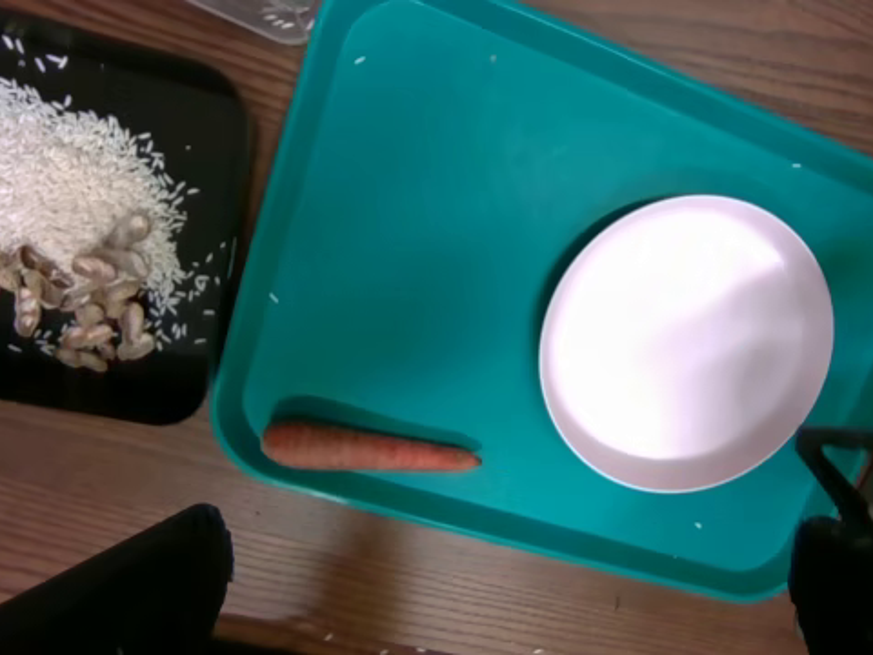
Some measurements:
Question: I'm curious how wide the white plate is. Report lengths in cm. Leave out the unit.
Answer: 18.8

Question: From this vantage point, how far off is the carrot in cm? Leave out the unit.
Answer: 34.2

